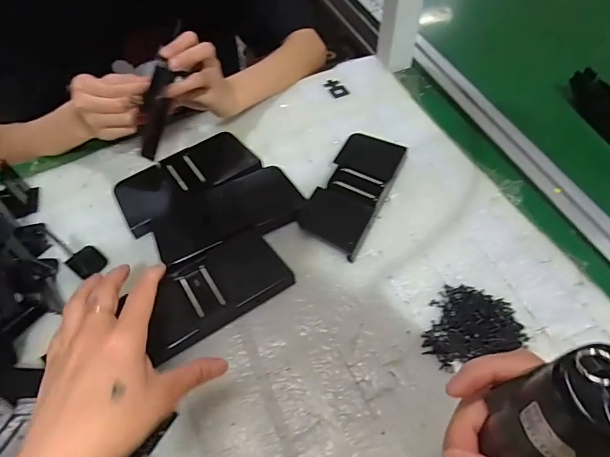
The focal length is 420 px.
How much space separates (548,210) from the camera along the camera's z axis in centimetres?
48.1

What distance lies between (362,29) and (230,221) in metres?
0.508

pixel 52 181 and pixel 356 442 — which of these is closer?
pixel 356 442

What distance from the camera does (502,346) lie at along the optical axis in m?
0.374

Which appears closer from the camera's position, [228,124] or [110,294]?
[110,294]

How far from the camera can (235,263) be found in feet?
1.372

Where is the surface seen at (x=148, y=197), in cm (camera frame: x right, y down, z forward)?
(-17.6, -3.5, 47.4)

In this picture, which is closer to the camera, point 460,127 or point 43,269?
point 43,269

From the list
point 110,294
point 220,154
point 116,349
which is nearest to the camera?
point 116,349

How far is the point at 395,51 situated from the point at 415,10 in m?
0.057

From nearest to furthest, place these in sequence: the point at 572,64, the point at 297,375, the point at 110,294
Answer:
the point at 110,294
the point at 297,375
the point at 572,64

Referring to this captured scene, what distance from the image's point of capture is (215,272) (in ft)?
1.345

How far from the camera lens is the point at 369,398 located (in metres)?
0.364

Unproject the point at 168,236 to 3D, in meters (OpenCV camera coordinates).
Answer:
(-0.144, 0.009, 0.446)

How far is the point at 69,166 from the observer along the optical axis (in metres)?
0.532

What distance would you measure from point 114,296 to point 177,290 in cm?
8.2

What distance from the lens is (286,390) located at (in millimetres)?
368

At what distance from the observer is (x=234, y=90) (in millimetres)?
526

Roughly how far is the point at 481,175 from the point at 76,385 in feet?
1.489

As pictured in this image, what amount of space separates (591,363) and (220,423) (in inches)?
11.55

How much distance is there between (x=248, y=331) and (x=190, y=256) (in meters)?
0.095

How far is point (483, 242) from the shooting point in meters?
0.445

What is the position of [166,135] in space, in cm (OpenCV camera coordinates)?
(-18.7, -12.5, 56.8)
